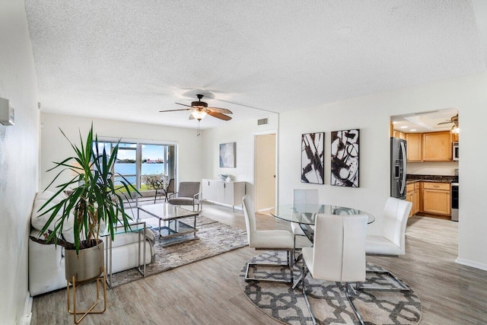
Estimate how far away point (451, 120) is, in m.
3.903
